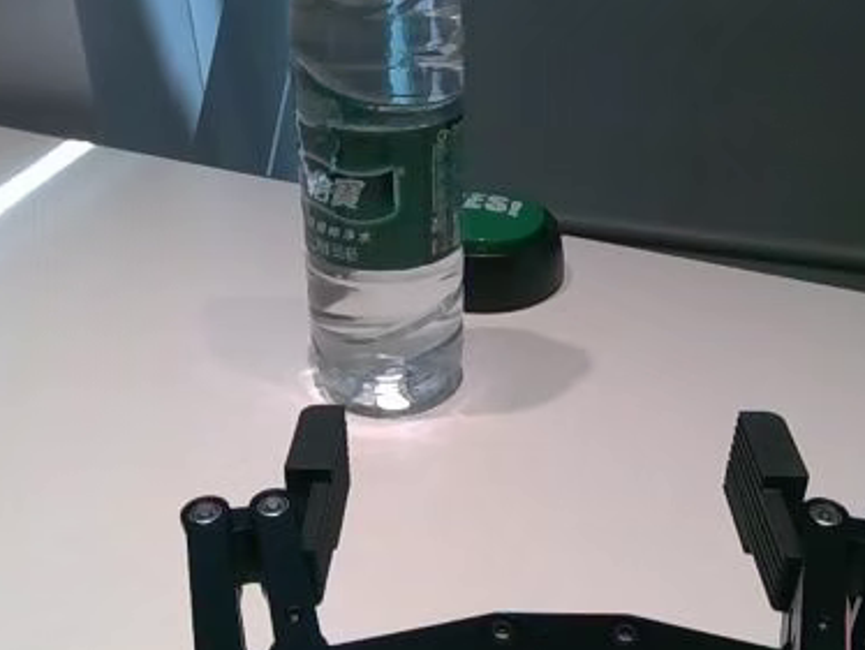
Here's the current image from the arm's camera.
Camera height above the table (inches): 9
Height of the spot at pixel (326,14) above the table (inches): 6
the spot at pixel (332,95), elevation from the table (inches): 5
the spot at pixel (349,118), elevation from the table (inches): 5
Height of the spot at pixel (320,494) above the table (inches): 5
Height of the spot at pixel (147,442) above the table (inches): 0
